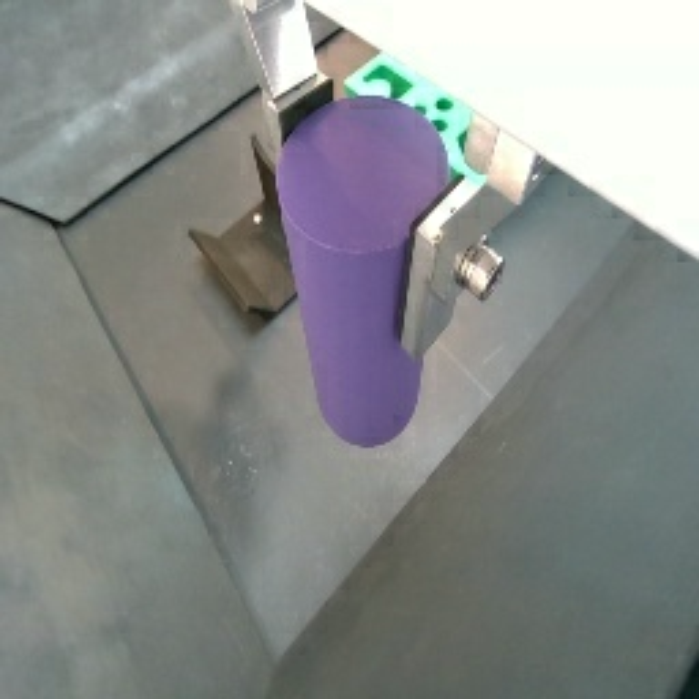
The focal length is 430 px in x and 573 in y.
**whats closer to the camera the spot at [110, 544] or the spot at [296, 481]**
spot at [110, 544]

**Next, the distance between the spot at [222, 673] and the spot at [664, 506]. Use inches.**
10.9

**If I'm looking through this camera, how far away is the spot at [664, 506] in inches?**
8.2

